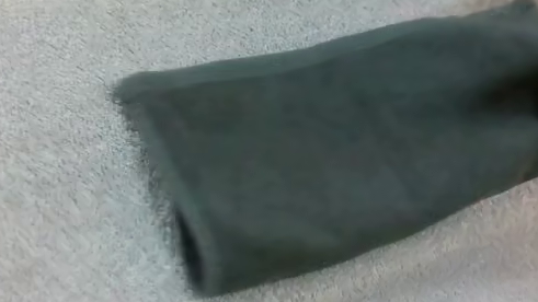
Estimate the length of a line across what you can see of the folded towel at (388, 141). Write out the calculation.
Physical size ~ 14.5 cm
Opposite edges: (366, 31), (408, 235)
Size in the image = sqrt((408 - 366)**2 + (235 - 31)**2) = 208 px
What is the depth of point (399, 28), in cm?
47.0
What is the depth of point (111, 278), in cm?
33.0
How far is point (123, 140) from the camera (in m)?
0.356
